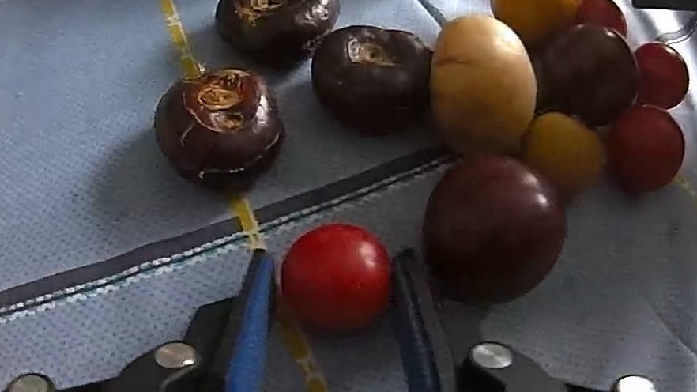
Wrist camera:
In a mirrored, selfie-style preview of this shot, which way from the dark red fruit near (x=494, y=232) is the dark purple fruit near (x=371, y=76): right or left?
Right
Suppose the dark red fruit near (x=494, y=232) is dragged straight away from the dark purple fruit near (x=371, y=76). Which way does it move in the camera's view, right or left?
Right
